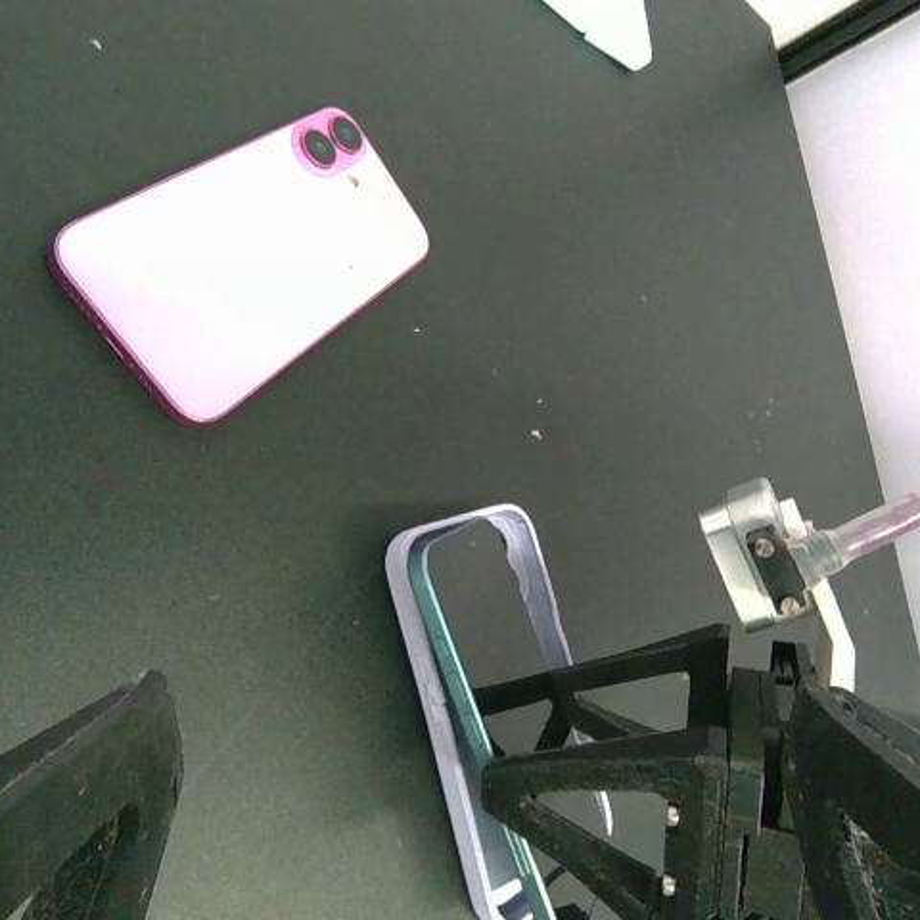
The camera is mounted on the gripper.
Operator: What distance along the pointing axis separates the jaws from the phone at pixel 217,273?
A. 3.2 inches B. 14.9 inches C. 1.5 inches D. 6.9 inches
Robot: D
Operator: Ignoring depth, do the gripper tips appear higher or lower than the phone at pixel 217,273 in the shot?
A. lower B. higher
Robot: A
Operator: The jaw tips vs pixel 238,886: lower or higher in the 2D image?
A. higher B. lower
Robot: A
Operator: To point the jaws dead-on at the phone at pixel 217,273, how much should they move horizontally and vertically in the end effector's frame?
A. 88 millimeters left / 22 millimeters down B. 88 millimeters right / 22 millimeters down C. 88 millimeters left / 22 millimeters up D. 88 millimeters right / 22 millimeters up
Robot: C
